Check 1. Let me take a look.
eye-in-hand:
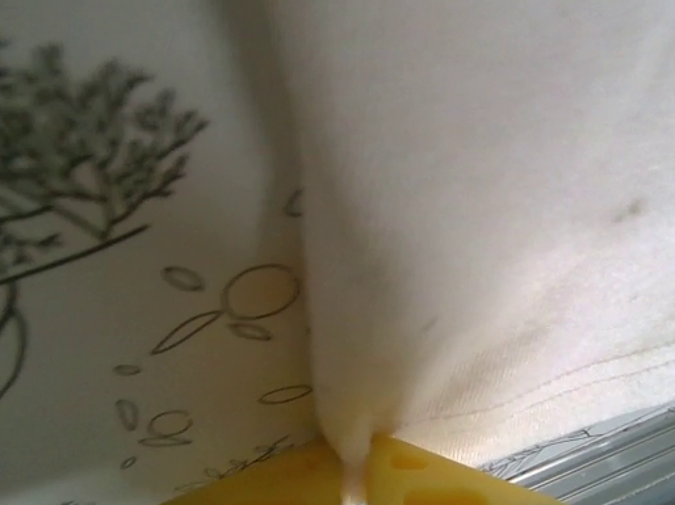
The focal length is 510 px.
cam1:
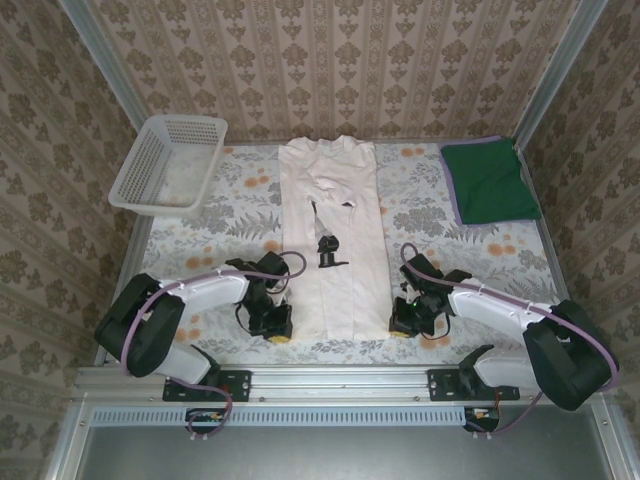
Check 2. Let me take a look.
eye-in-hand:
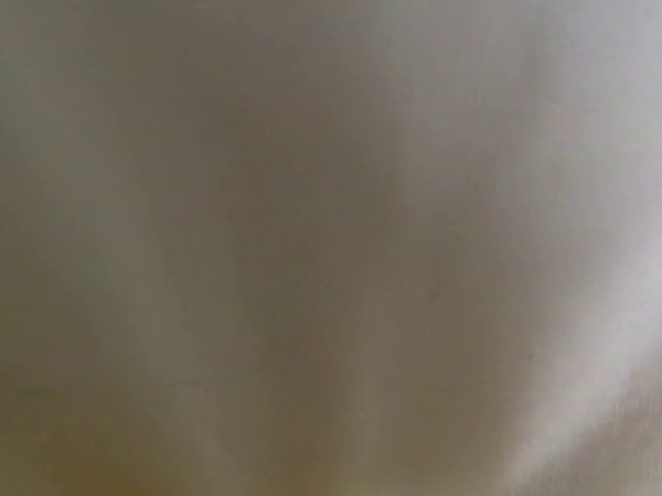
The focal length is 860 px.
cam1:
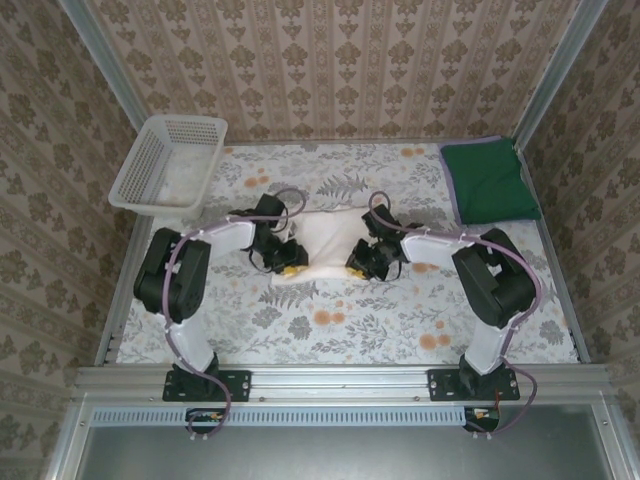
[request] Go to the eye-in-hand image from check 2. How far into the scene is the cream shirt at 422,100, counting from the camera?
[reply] 74mm or so.
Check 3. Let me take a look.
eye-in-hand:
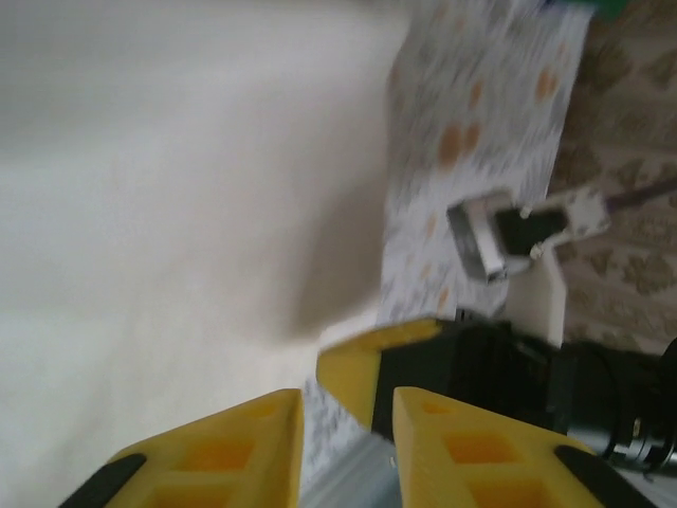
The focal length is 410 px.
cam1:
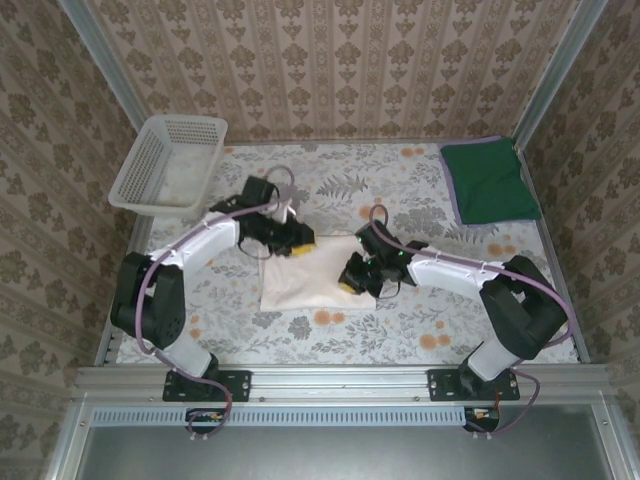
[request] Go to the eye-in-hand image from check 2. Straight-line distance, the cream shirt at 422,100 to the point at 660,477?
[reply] I get 69mm.
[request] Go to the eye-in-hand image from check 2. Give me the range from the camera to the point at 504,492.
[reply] Somewhere near 98mm.
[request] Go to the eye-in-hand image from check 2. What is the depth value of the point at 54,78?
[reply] 61mm or so.
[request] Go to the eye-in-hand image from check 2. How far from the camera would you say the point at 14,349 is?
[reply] It's roughly 68mm from the lens.
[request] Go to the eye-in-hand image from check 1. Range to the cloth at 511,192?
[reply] I'd estimate 62mm.
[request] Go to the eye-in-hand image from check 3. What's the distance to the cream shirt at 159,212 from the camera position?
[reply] It's about 172mm away.
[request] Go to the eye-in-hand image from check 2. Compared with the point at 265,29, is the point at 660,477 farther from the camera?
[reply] yes
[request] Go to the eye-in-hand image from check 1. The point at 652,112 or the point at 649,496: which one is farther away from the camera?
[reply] Farther: the point at 649,496
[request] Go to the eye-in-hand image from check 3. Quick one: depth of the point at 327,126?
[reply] 230mm.
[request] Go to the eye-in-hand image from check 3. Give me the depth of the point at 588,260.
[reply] It's about 659mm away.
